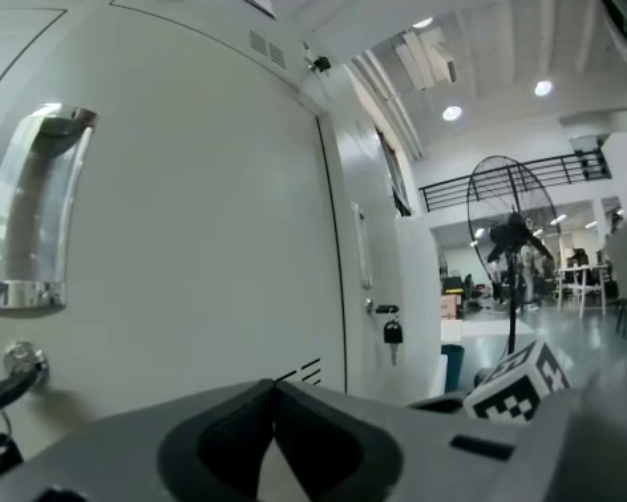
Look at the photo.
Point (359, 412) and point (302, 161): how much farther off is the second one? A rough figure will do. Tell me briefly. Relative to point (359, 412), point (302, 161) is further back by 150 mm.
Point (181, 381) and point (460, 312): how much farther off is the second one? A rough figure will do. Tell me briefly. Relative to point (181, 381), point (460, 312) is further back by 3532 mm.
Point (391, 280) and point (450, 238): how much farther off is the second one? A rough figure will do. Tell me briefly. Relative to point (391, 280), point (450, 238) is further back by 4886 mm.
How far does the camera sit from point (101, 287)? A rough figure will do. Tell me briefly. In camera coordinates, point (101, 287) has a depth of 59 mm.
